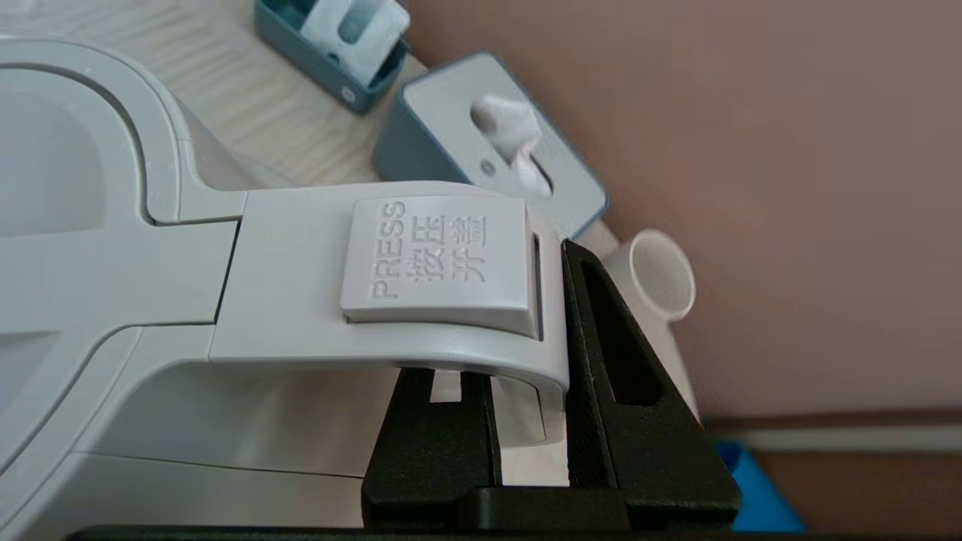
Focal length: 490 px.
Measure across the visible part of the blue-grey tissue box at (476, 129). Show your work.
Real span ≈ 16.5 cm
Endpoints: (392, 102), (586, 165)
Span in the image = √((586 − 392)² + (165 − 102)²) = 204 px
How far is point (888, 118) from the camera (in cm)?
36.8
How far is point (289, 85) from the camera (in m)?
0.407
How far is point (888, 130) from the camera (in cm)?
37.4
